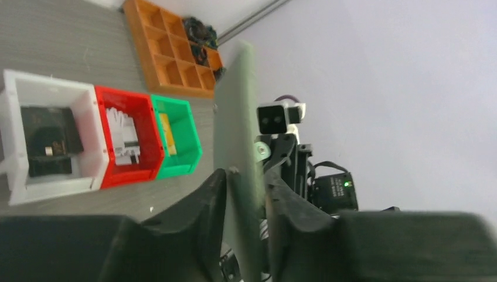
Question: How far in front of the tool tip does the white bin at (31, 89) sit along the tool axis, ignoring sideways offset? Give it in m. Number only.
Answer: 0.222

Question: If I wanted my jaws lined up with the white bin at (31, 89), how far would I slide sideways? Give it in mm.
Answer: left by 324

